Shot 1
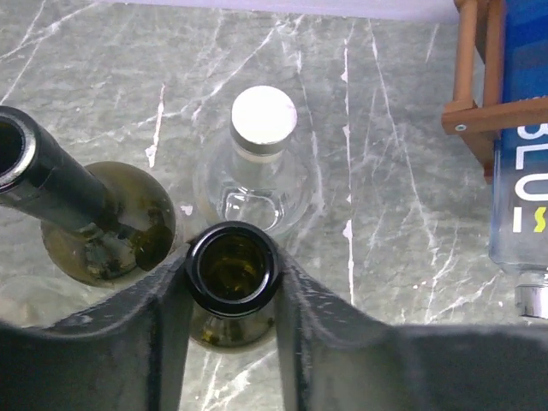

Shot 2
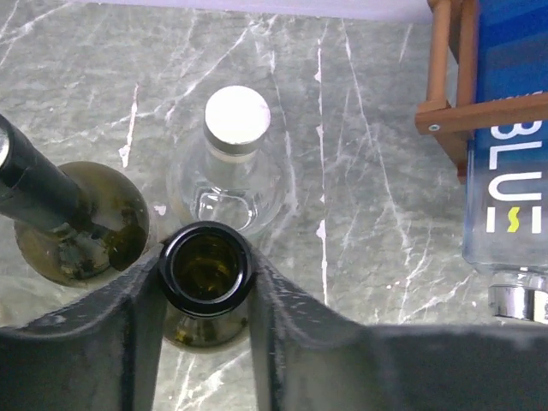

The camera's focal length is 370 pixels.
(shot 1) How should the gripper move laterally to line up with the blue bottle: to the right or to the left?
right

